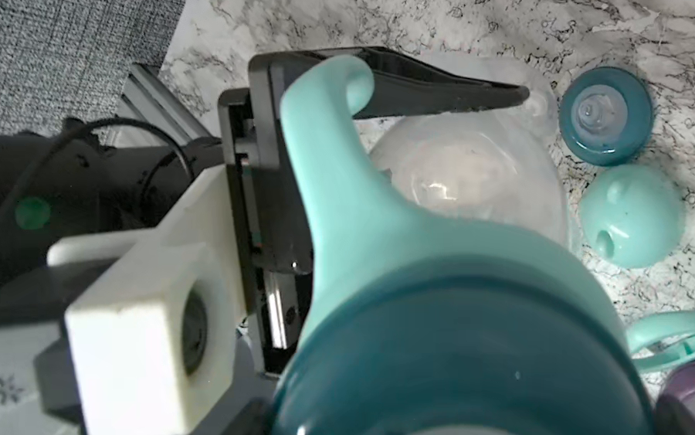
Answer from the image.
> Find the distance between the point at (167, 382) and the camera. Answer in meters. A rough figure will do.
That's 0.14m.
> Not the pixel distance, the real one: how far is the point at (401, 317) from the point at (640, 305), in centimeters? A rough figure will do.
About 33cm.
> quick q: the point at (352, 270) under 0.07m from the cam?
no
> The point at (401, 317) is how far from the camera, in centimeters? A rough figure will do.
The depth is 8cm.
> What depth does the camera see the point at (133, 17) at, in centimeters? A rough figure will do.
About 73cm from the camera.
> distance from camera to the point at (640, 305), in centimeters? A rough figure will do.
Looks like 34cm.
